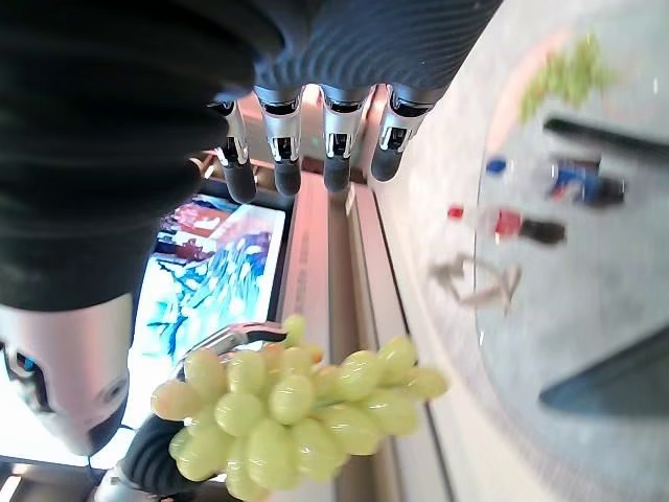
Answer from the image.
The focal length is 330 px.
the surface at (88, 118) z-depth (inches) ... 1.8
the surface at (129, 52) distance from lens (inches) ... 1.6
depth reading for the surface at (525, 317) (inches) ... 27.9
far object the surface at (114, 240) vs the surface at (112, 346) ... surface at (112, 346)
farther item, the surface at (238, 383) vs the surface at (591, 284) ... surface at (591, 284)
